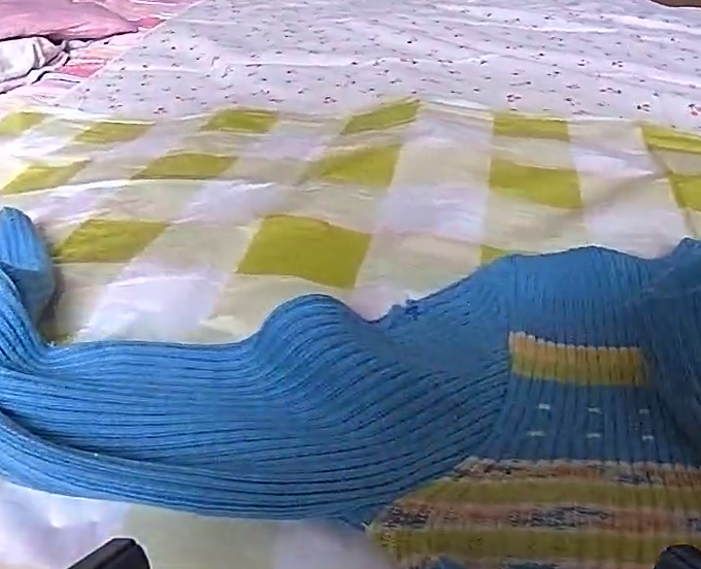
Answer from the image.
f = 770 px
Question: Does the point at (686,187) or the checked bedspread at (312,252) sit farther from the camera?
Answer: The point at (686,187).

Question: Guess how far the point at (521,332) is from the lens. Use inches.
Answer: 11.8 inches.

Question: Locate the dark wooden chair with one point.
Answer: This image doesn't seem to have a dark wooden chair in it.

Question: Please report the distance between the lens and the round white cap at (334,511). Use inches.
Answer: This image doesn't seem to have a round white cap in it.

